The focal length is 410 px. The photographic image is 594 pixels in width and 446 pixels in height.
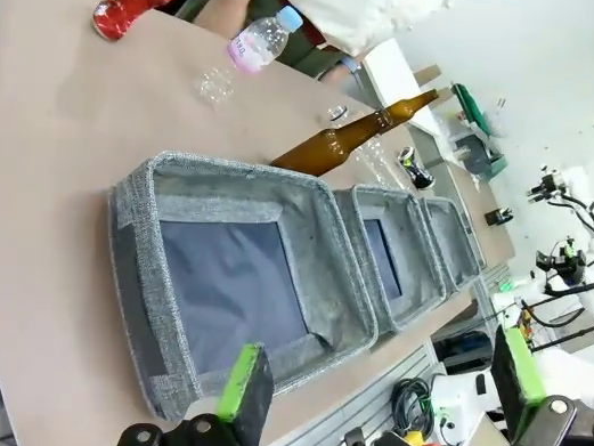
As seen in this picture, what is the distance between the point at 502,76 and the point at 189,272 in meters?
2.75

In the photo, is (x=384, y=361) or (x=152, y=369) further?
(x=384, y=361)

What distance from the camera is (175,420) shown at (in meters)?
0.30

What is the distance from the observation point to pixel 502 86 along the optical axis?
249.7 cm

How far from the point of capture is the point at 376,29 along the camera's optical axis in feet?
2.64

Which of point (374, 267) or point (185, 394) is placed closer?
point (185, 394)

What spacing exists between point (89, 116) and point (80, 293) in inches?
7.46

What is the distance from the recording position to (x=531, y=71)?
238.5 cm

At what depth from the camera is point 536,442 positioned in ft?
0.23

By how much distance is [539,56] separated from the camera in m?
2.31

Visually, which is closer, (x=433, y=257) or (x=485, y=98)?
(x=433, y=257)

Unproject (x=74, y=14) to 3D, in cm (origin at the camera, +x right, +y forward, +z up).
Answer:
(-27.6, 41.4, 25.9)

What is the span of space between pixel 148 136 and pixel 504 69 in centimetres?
269.9

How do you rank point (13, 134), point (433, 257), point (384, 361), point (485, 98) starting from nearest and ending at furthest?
point (13, 134)
point (384, 361)
point (433, 257)
point (485, 98)

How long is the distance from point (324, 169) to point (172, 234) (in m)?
0.24

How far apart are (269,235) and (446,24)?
7.843ft

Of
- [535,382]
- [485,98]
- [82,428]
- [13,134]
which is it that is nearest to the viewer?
[535,382]

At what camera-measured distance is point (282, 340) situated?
47.5 centimetres

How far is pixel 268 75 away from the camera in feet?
2.36

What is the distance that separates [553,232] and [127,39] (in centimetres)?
270.5

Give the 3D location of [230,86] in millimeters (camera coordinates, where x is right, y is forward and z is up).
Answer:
(-103, 613, 212)

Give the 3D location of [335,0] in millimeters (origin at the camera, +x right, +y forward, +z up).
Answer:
(74, 740, 443)

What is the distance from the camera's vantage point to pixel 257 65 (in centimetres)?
50.4
